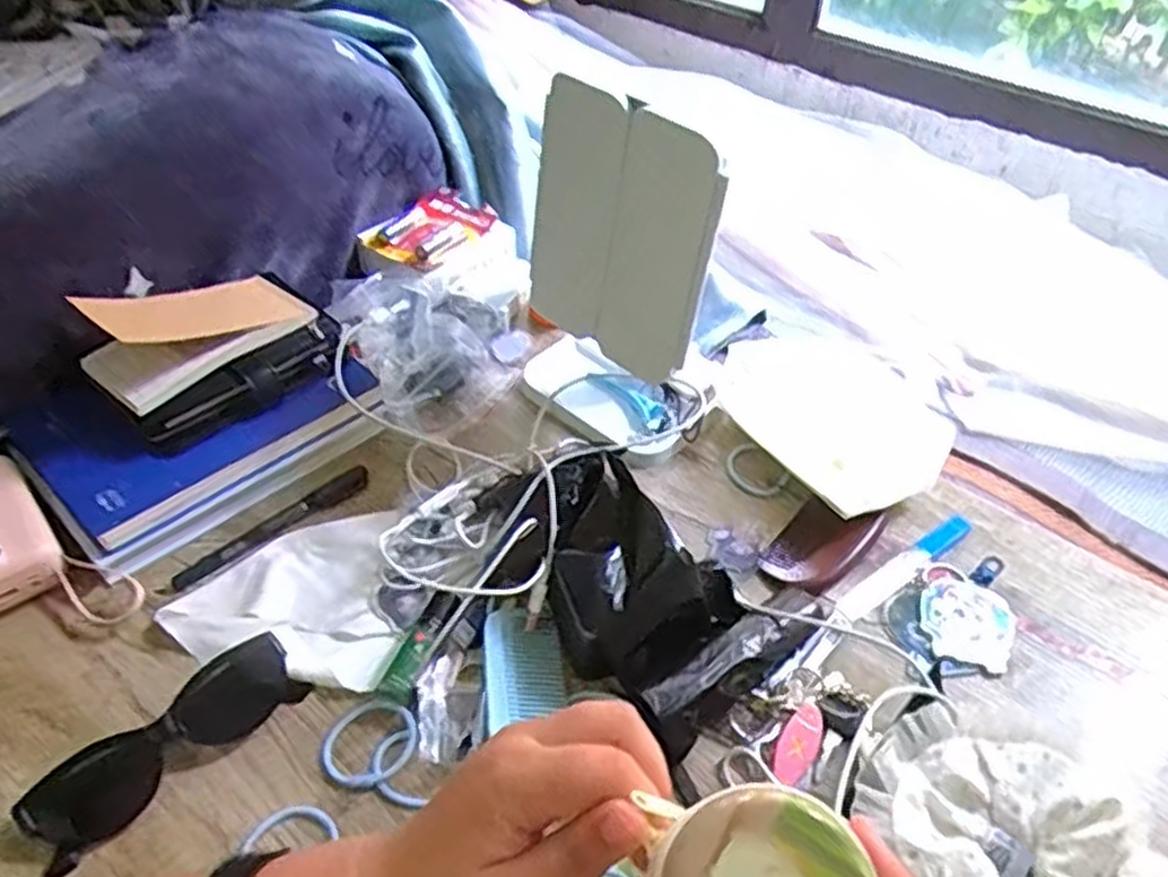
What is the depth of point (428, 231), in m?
0.758
